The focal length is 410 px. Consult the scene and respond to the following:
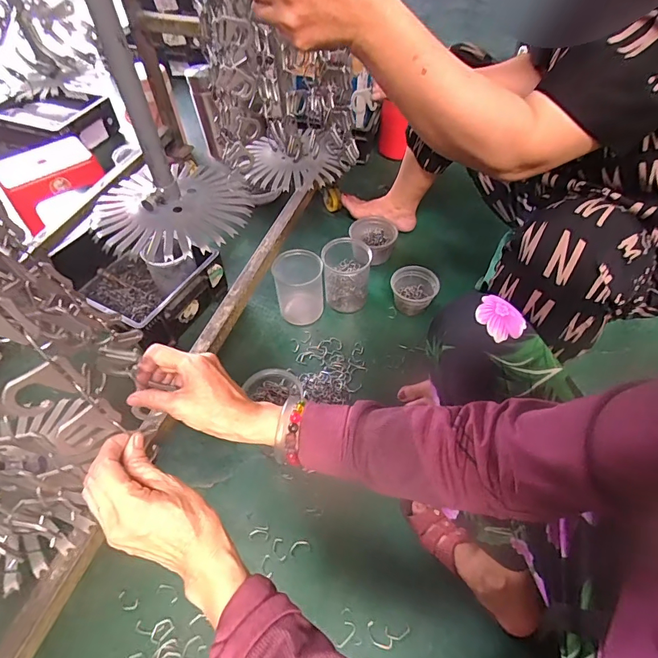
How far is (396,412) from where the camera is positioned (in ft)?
1.233

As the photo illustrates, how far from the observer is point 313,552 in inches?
25.50

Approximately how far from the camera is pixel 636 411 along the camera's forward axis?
9.69 inches

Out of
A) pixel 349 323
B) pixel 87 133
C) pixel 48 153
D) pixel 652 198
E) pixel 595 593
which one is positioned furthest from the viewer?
pixel 87 133

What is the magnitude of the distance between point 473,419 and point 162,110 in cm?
115.3

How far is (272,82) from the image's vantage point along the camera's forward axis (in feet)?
1.858

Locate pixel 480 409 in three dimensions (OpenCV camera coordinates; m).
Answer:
(0.133, 0.071, 0.364)

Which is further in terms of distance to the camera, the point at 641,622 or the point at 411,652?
the point at 411,652

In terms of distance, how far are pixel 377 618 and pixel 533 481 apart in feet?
1.393

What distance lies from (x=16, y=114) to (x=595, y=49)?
64.17 inches

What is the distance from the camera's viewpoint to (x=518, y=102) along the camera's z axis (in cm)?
40.3

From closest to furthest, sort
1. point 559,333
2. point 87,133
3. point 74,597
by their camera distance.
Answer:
1. point 559,333
2. point 74,597
3. point 87,133

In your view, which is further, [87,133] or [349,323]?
[87,133]

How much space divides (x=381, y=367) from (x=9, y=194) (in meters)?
1.033

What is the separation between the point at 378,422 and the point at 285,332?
1.875ft

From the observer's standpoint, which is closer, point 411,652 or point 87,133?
point 411,652

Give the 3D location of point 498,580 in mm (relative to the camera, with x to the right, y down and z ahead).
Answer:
(215, 319, 527)

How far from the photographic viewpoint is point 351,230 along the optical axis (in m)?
1.043

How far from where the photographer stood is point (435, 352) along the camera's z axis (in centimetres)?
49.1

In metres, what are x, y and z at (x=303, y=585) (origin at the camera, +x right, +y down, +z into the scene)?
(-0.039, 0.385, 0.621)

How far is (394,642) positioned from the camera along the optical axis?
0.575 meters

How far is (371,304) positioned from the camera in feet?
3.148

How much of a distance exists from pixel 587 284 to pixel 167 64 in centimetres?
180.0
